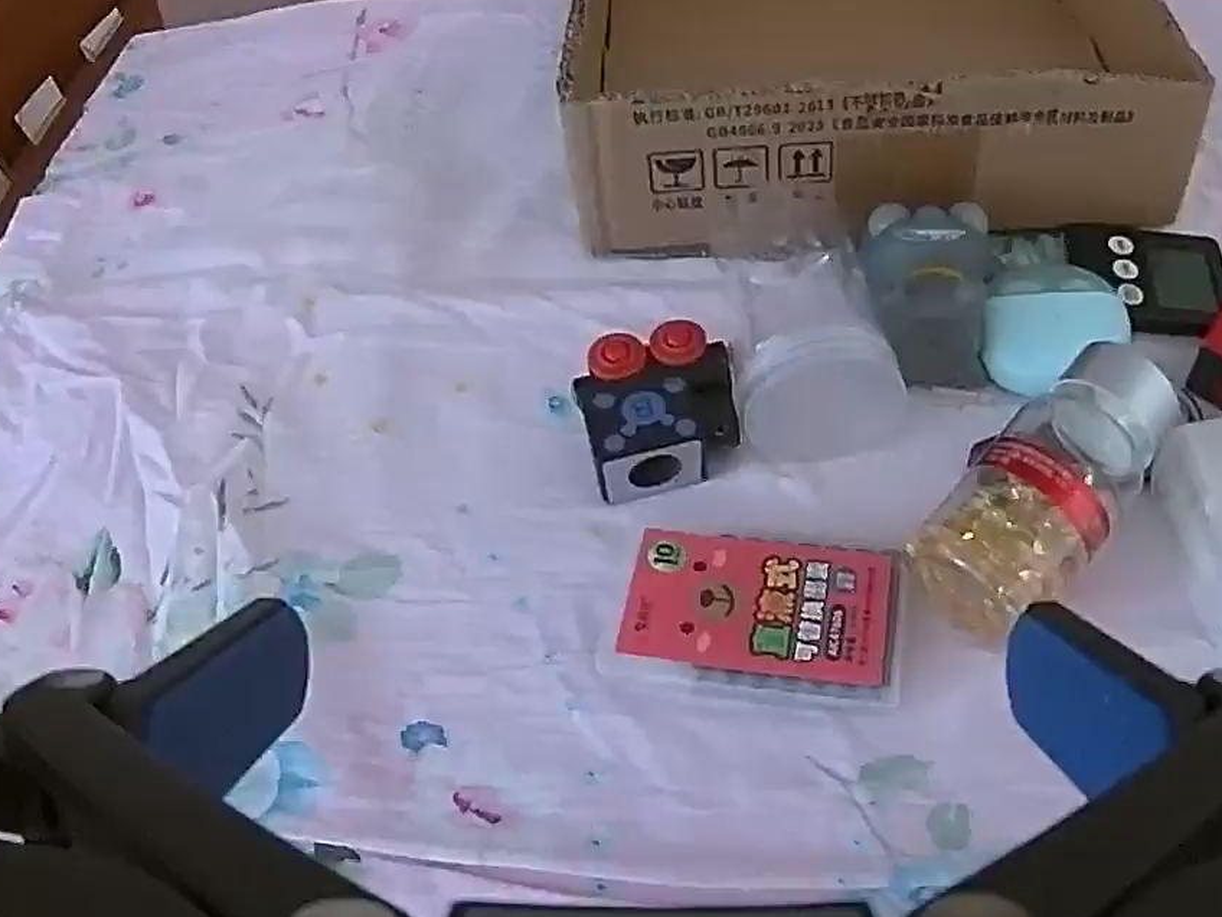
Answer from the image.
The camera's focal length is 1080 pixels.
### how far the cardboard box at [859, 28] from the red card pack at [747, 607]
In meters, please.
0.321 meters

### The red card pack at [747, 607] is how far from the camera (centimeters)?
30.9 centimeters

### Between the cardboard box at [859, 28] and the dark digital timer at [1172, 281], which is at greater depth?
The cardboard box

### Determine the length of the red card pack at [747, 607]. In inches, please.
3.1 inches

